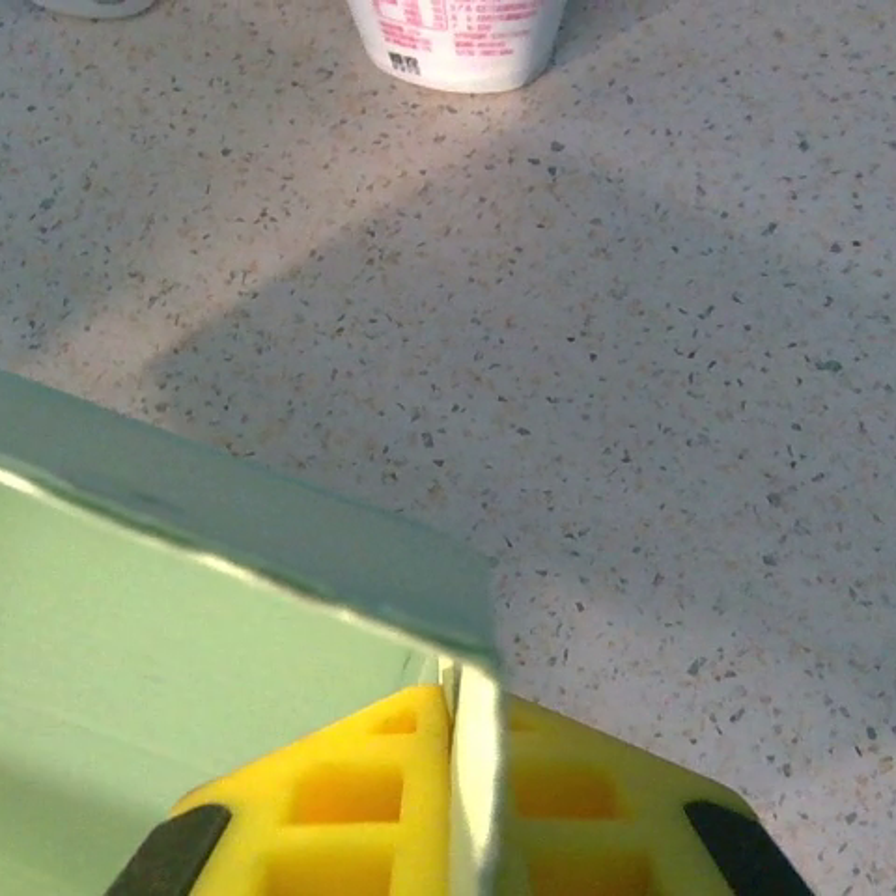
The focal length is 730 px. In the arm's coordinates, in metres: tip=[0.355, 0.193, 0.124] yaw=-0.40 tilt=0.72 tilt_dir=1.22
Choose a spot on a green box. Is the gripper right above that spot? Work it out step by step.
Green box: at (101, 611)
Where the gripper would land: (471, 685)
Error right in the image ≈ -0.101 m
Error up in the image ≈ 0.020 m
Image right, in the arm's axes = (cos(yaw), sin(yaw)) = (cos(-0.40), sin(-0.40)) = (0.921, -0.389)
Image up, in the arm's axes = (-sin(yaw), cos(yaw)) = (0.389, 0.921)
Move = error right × image right + error up × image up = -0.101 × (0.921, -0.389) + 0.020 × (0.389, 0.921) = (-0.085, 0.058) m
New position = tip + move = (0.355, 0.193) + (-0.085, 0.058) = (0.270, 0.251) m
Distance to move = √((-0.085)² + 0.058²) = 0.103 m
Lined up (within 0.02 m)? 0.103 ≥ 0.02, so no
